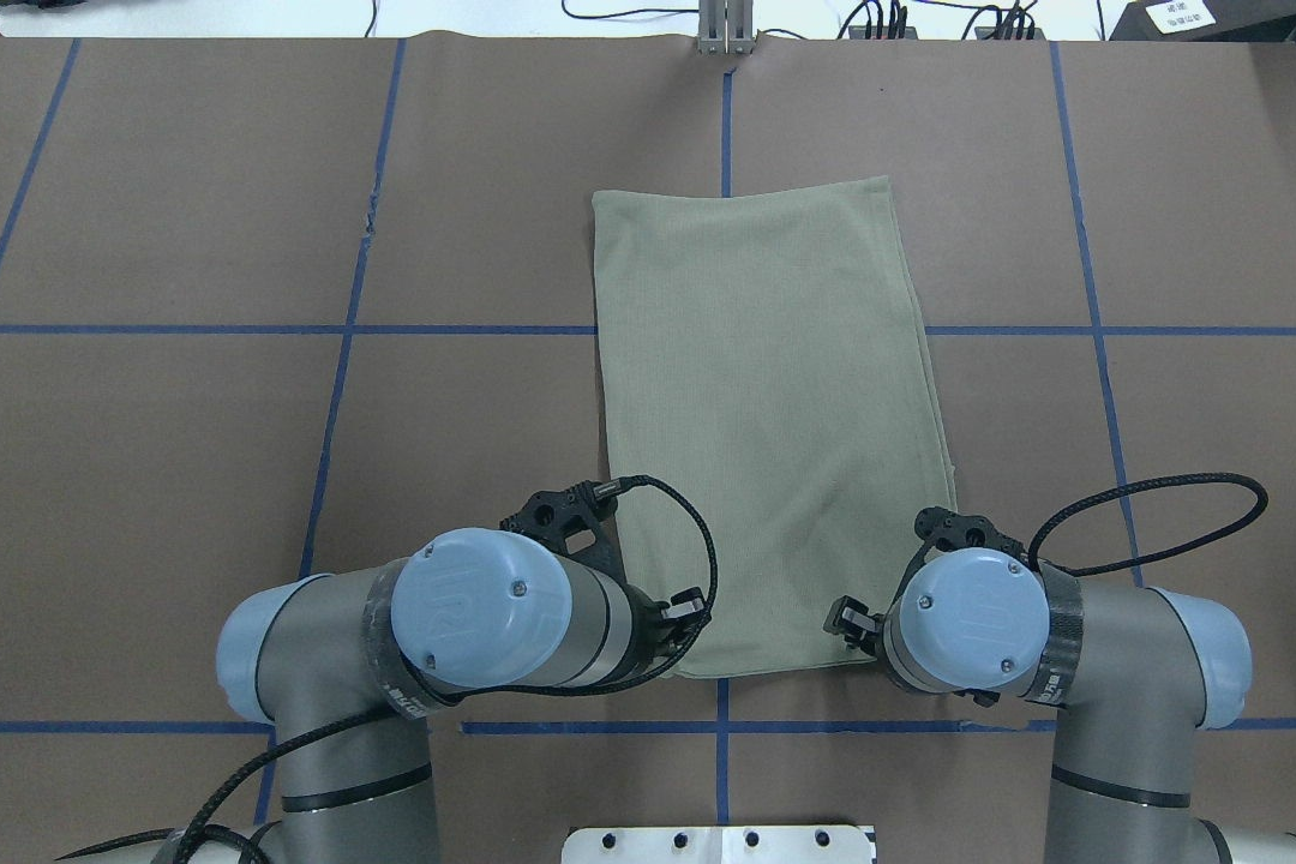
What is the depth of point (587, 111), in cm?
100.0
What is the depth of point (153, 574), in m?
0.797
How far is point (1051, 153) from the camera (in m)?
0.985
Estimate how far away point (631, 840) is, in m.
0.710
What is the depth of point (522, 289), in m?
0.916
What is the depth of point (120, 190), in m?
0.946
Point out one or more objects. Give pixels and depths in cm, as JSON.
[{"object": "aluminium frame post", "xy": [725, 27], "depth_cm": 99.1}]
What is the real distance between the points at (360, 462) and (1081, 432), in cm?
73.0
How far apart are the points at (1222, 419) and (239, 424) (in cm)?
100.8
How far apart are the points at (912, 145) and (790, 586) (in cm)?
54.1
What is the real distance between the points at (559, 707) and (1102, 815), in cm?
47.5
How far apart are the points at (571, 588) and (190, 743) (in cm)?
52.9
